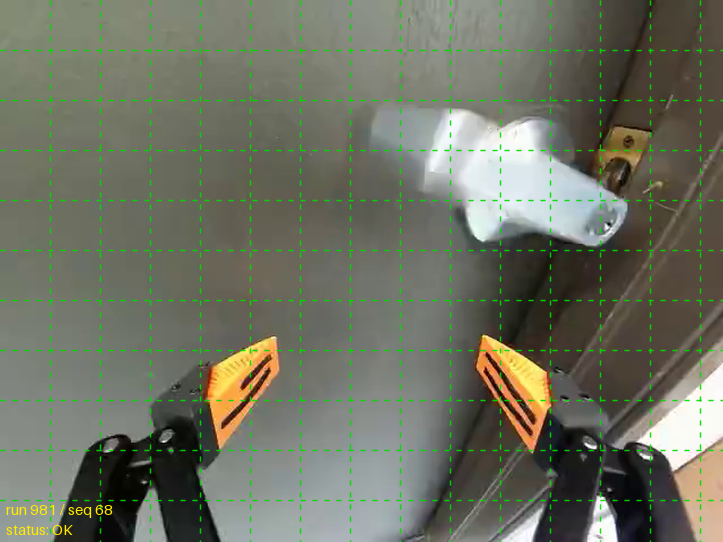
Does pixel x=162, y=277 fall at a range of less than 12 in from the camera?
yes
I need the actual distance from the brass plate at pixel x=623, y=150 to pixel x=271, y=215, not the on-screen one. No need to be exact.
9 in
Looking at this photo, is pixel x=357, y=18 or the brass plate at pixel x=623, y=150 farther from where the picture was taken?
the brass plate at pixel x=623, y=150
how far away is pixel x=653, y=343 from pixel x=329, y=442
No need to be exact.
11 in
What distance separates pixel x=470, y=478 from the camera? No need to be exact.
17 in
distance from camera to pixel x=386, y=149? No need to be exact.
5 in
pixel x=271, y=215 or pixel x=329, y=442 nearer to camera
pixel x=271, y=215
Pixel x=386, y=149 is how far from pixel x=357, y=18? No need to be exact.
2 in
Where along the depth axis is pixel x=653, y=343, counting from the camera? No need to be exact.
7 in
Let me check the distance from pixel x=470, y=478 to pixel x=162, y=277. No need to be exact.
20 in
